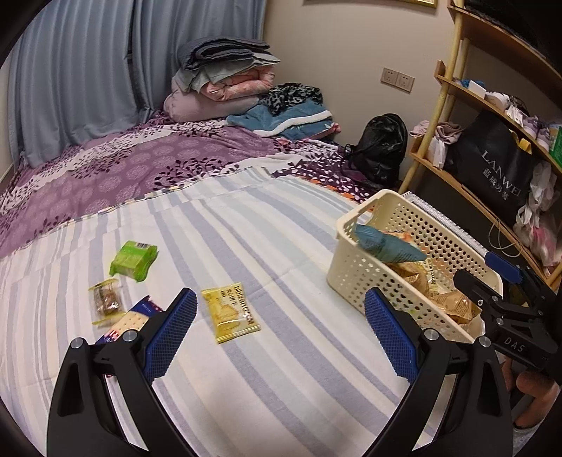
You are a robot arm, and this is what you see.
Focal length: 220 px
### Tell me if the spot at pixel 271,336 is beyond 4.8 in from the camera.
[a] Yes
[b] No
[a] Yes

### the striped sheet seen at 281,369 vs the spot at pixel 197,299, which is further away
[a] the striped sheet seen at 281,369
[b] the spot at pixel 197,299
[b] the spot at pixel 197,299

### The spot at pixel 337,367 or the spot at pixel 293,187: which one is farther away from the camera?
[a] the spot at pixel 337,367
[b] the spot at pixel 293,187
[b] the spot at pixel 293,187

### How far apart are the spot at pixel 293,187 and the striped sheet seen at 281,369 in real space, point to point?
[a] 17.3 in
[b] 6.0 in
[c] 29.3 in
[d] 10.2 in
[a] 17.3 in

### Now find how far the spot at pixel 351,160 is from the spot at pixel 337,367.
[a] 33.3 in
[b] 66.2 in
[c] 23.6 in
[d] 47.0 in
[a] 33.3 in

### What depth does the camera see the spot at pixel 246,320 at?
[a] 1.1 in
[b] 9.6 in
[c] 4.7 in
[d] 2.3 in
[b] 9.6 in

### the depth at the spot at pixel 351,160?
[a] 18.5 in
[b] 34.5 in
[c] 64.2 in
[b] 34.5 in

